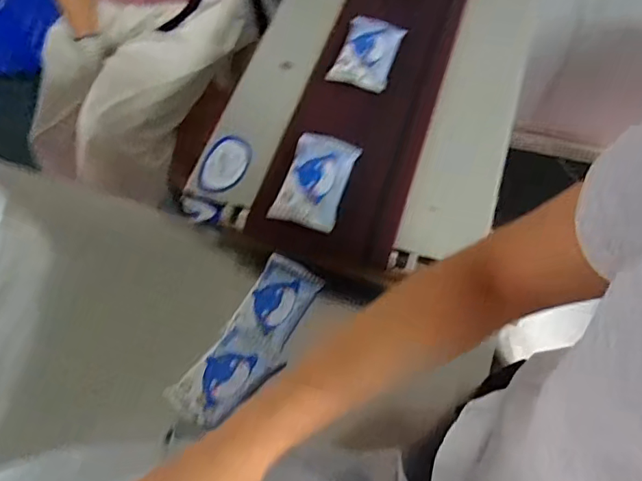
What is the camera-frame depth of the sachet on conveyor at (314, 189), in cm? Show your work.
Opposite edges: (331, 136), (298, 226)
Physical span across the view ≈ 13.1 cm
Apparent span = √((331 - 298)² + (226 - 136)²) = 96 px
Focal length ≈ 530 px
Depth = focal length · physical span / apparent span = 530 · 13.1 / 96 = 72.3 cm
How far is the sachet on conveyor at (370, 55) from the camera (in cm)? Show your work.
Opposite edges: (380, 20), (354, 87)
Physical span across the view ≈ 11.5 cm
Apparent span = √((380 - 354)² + (87 - 20)²) = 72 px
Depth = focal length · physical span / apparent span = 530 · 11.5 / 72 = 84.7 cm
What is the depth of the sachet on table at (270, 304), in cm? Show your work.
Opposite edges: (288, 259), (240, 336)
Physical span across the view ≈ 12.5 cm
Apparent span = √((288 - 240)² + (336 - 259)²) = 91 px
Depth = focal length · physical span / apparent span = 530 · 12.5 / 91 = 72.8 cm
